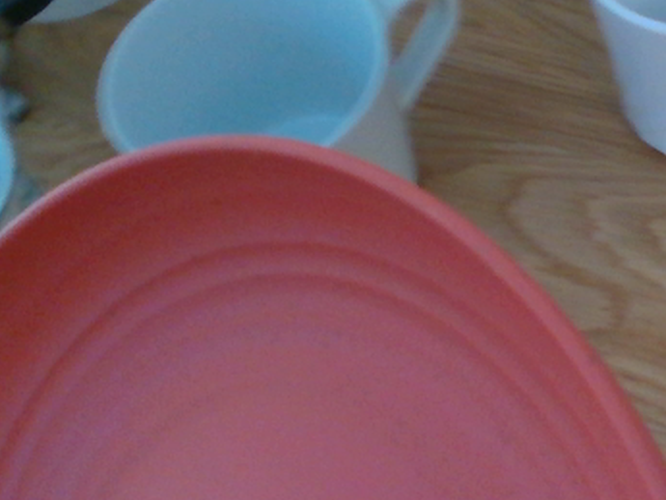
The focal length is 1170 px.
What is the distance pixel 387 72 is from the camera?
0.39 meters

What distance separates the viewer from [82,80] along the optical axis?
53.3 centimetres

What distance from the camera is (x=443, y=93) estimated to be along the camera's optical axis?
47.5cm

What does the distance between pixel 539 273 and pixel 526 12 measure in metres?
0.13

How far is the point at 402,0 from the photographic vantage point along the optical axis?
1.316ft

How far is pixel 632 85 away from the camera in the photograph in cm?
40.2

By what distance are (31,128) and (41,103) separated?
1.4 centimetres

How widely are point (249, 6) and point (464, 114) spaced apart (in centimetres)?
9.8

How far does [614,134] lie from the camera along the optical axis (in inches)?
17.44

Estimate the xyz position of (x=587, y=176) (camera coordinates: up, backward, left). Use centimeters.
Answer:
(2.8, -43.7, -9.6)

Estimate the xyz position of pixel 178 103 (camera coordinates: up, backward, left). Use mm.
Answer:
(54, -433, 56)

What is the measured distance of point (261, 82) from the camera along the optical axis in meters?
0.45

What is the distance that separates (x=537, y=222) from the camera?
0.43 meters

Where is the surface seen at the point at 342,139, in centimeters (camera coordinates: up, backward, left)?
(3.6, -38.0, -0.3)

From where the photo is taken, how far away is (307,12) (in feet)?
1.39

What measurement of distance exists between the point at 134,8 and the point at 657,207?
26.3cm
